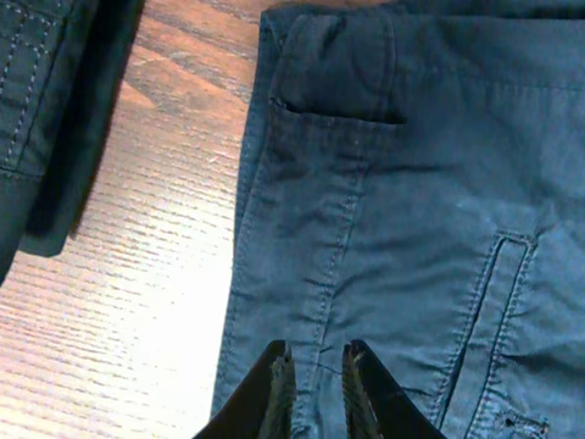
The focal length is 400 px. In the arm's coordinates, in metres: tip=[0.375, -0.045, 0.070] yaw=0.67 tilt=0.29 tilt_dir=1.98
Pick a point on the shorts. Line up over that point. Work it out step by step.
Shorts: at (474, 183)
Going straight down, the gripper lands at: (303, 269)
Offset right in the picture ≈ 0.071 m
Offset up in the picture ≈ 0.037 m
Picture right, in the arm's axes = (cos(yaw), sin(yaw)) = (cos(0.67), sin(0.67)) = (0.784, 0.621)
Picture up, in the arm's axes = (-sin(yaw), cos(yaw)) = (-0.621, 0.784)
Move = offset right * picture right + offset up * picture up = 0.071 * (0.784, 0.621) + 0.037 * (-0.621, 0.784) = (0.033, 0.073) m
Target = tip + move = (0.375, -0.045) + (0.033, 0.073) = (0.408, 0.028) m
Distance to move = sqrt(0.033^2 + 0.073^2) = 0.080 m
Lined up already (within 0.02 m)? 0.080 >= 0.02, so no
